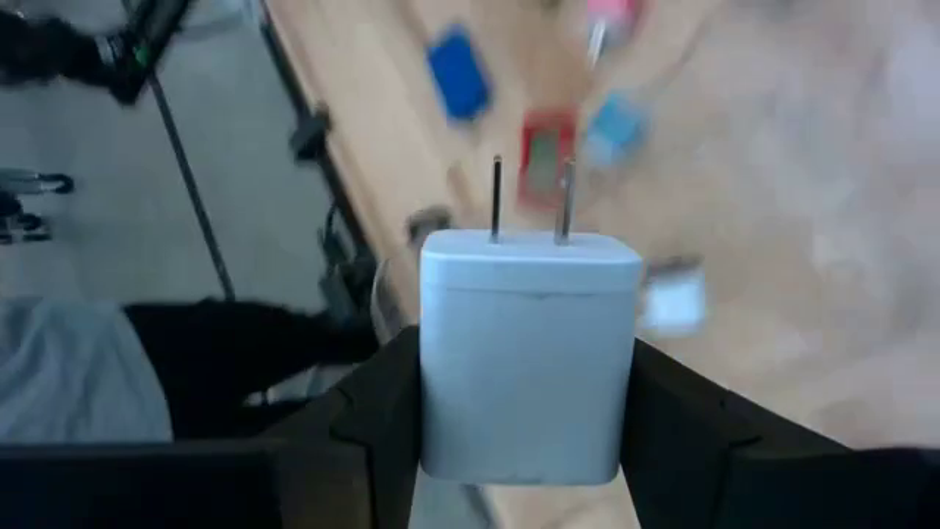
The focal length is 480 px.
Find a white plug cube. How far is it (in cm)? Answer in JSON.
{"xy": [530, 366], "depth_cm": 7.2}
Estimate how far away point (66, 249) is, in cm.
209.7
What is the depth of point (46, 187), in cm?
214.1
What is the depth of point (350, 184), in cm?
43.5
